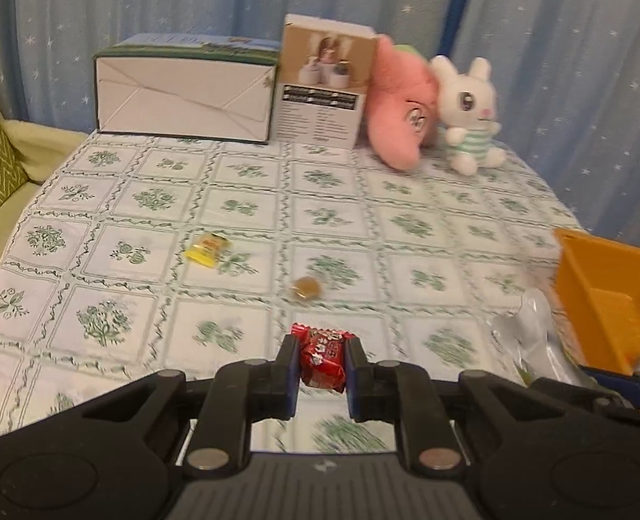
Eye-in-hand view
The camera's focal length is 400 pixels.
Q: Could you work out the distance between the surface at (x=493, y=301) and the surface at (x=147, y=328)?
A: 0.348 m.
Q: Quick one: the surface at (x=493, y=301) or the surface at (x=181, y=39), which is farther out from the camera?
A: The surface at (x=181, y=39).
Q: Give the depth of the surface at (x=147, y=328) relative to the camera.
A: 0.308 m.
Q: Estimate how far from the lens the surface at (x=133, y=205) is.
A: 0.416 m.
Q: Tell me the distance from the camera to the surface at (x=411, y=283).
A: 0.405 m.
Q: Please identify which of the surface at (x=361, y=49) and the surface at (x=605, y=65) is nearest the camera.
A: The surface at (x=361, y=49).
